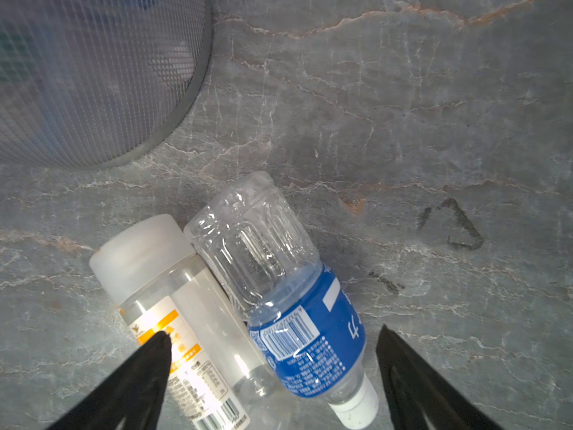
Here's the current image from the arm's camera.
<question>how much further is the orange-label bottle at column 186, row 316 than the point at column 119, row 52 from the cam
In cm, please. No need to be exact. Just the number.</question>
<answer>3</answer>
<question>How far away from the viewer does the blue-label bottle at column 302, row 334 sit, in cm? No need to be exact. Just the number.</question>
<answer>13</answer>
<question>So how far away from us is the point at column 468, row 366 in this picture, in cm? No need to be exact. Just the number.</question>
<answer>20</answer>
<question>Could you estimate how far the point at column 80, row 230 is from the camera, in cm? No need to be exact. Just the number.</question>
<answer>19</answer>
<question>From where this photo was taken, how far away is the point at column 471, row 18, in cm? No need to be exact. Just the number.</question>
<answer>19</answer>
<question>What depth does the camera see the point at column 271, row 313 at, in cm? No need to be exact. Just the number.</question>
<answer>14</answer>
